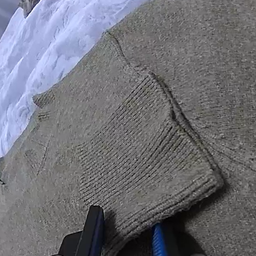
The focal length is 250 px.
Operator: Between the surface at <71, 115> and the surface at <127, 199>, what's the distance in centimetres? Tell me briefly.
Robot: 9.8 cm or so.
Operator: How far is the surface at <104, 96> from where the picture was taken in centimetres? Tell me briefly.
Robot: Roughly 16.5 cm from the viewpoint.
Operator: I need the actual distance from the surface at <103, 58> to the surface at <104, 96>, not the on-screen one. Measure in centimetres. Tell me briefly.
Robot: Best guess: 3.5 cm.
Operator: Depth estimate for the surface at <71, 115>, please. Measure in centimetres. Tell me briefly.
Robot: 19.1 cm.
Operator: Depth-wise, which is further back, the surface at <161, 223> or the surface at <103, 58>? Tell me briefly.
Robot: The surface at <103, 58>, by depth.
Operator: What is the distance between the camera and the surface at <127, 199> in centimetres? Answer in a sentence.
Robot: I'd say 11.4 cm.
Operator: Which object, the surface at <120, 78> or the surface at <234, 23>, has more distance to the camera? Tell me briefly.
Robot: The surface at <120, 78>, by depth.
